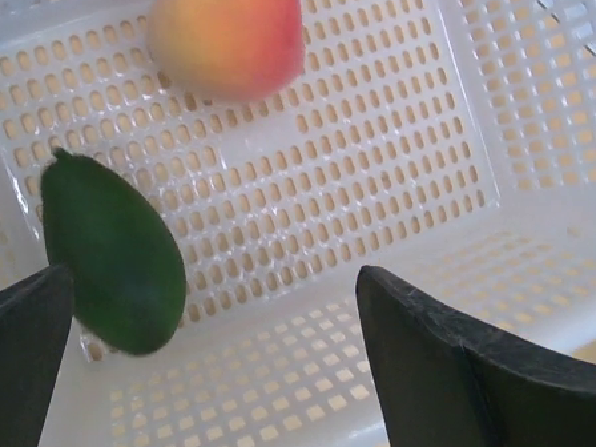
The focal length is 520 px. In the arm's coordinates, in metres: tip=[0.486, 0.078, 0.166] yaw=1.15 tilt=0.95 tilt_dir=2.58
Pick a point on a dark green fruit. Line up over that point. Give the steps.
Dark green fruit: pixel (115, 254)
Where the gripper would land: (184, 263)
Gap right in the image ≈ -0.030 m
Gap up in the image ≈ 0.004 m
Image right, in the arm's axes = (cos(yaw), sin(yaw)) = (cos(1.15), sin(1.15)) = (0.408, 0.913)
Image up, in the arm's axes = (-sin(yaw), cos(yaw)) = (-0.913, 0.408)
Move = gap right × image right + gap up × image up = -0.030 × (0.408, 0.913) + 0.004 × (-0.913, 0.408) = (-0.016, -0.026) m
Target = tip + move = (0.486, 0.078) + (-0.016, -0.026) = (0.470, 0.052) m
Length of the move = √((-0.016)² + (-0.026)²) = 0.031 m
Lined up already (within 0.02 m)? 0.031 ≥ 0.02, so no
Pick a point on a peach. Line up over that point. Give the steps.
Peach: pixel (229, 15)
Where the gripper would land: (184, 263)
Gap right in the image ≈ 0.018 m
Gap up in the image ≈ 0.108 m
Image right, in the arm's axes = (cos(yaw), sin(yaw)) = (cos(1.15), sin(1.15)) = (0.408, 0.913)
Image up, in the arm's axes = (-sin(yaw), cos(yaw)) = (-0.913, 0.408)
Move = gap right × image right + gap up × image up = 0.018 × (0.408, 0.913) + 0.108 × (-0.913, 0.408) = (-0.091, 0.060) m
Target = tip + move = (0.486, 0.078) + (-0.091, 0.060) = (0.395, 0.138) m
Length of the move = √((-0.091)² + 0.060²) = 0.109 m
Lined up already (within 0.02 m)? 0.109 ≥ 0.02, so no
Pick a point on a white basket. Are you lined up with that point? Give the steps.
White basket: pixel (551, 65)
Where the gripper would land: (184, 263)
Gap right in the image ≈ 0.191 m
Gap up in the image ≈ 0.101 m
Image right, in the arm's axes = (cos(yaw), sin(yaw)) = (cos(1.15), sin(1.15)) = (0.408, 0.913)
Image up, in the arm's axes = (-sin(yaw), cos(yaw)) = (-0.913, 0.408)
Move = gap right × image right + gap up × image up = 0.191 × (0.408, 0.913) + 0.101 × (-0.913, 0.408) = (-0.014, 0.216) m
Target = tip + move = (0.486, 0.078) + (-0.014, 0.216) = (0.472, 0.294) m
Length of the move = √((-0.014)² + 0.216²) = 0.216 m
Lined up (within 0.02 m)? 0.216 ≥ 0.02, so no
